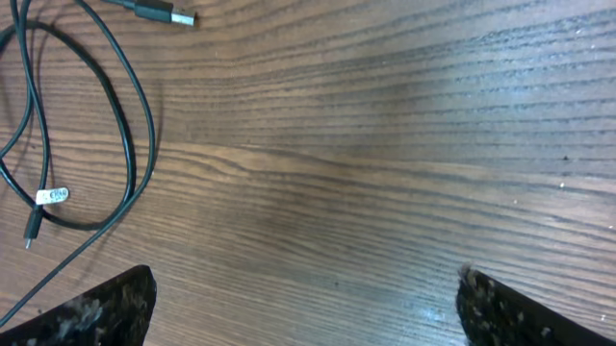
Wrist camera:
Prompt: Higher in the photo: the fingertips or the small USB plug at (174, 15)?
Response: the small USB plug at (174, 15)

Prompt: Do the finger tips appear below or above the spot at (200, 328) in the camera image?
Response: above

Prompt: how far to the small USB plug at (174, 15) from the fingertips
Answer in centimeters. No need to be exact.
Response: approximately 17 centimeters

